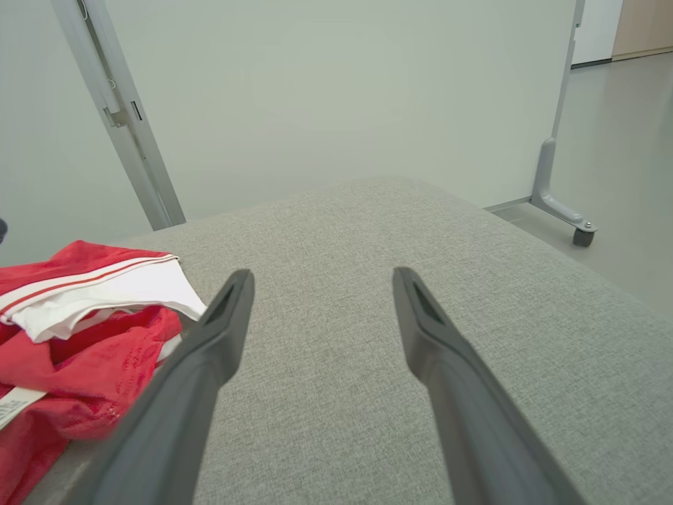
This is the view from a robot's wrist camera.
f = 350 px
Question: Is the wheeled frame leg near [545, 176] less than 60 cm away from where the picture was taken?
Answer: No

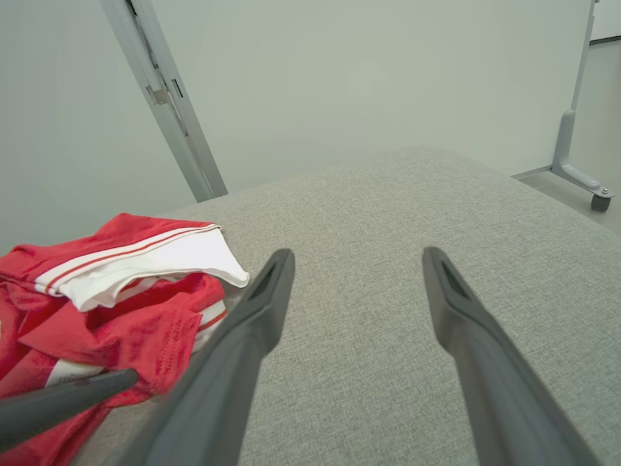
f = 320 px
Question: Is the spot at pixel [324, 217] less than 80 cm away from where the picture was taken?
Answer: Yes

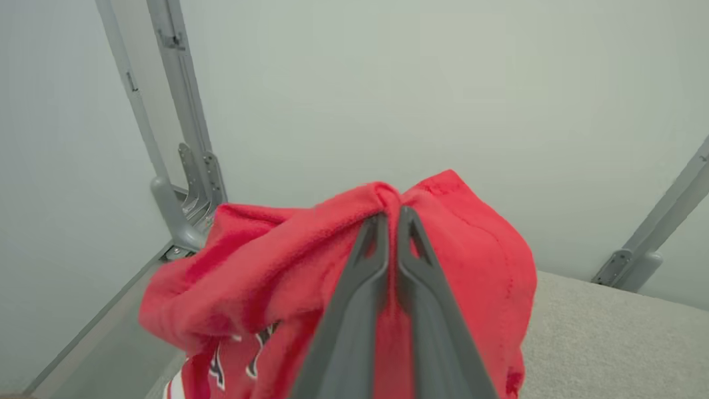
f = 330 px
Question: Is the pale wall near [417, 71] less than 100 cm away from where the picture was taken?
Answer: Yes

